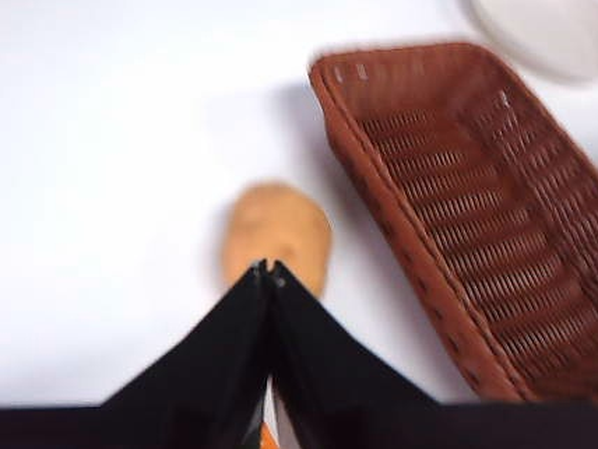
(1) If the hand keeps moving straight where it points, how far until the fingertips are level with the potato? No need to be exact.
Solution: around 201 mm
